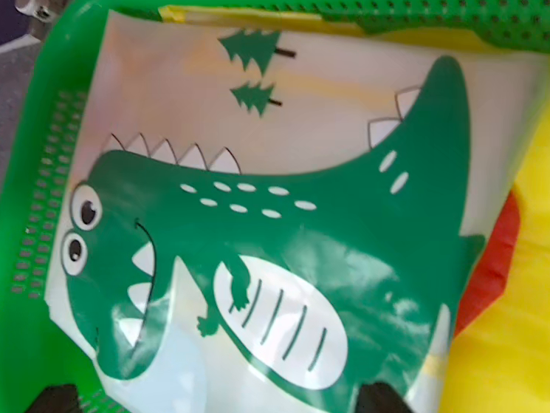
From the viewpoint of this photo, the raincoat at pixel <276, 235> is 23.3 centimetres away.
The z-distance from the camera to the surface at <270, 402> is 23.9 centimetres.
The distance of the surface at <262, 107> from the raincoat at pixel <276, 235> is about 5.8 centimetres.
